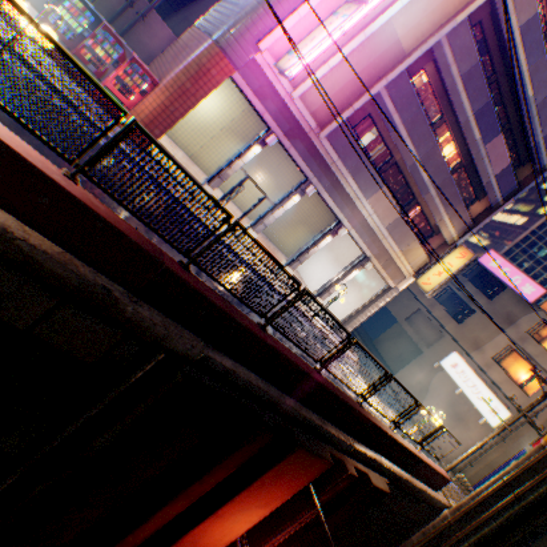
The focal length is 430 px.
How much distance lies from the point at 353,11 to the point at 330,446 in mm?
13824

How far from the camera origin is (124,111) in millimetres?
6655

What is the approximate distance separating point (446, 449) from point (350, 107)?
72.5ft

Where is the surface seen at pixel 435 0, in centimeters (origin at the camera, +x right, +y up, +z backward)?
(634, 1055, -1627)

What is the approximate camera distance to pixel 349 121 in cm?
1921

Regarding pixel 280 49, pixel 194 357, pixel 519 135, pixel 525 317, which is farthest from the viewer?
pixel 525 317

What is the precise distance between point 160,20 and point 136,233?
1538cm

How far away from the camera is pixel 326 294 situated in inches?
904

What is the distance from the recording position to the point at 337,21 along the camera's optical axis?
14.7m

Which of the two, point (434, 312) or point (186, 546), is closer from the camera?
point (186, 546)

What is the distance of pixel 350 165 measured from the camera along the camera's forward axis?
18921 mm

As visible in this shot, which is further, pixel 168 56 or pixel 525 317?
pixel 525 317

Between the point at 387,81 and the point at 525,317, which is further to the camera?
the point at 525,317

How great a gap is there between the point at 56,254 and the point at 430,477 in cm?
1476

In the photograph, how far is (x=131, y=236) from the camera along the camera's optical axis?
707 centimetres

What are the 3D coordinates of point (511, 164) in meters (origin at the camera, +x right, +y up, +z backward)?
(12.67, 5.80, -21.36)

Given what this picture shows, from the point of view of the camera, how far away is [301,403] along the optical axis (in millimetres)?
10463

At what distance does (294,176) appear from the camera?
88.4 feet

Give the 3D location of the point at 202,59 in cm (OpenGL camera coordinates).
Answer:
(-235, 746, -1578)

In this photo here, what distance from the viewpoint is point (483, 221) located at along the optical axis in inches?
895

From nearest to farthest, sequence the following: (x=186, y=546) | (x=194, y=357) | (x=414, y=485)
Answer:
(x=194, y=357) → (x=186, y=546) → (x=414, y=485)

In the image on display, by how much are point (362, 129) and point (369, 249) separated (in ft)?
19.5

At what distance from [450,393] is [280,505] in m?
21.0
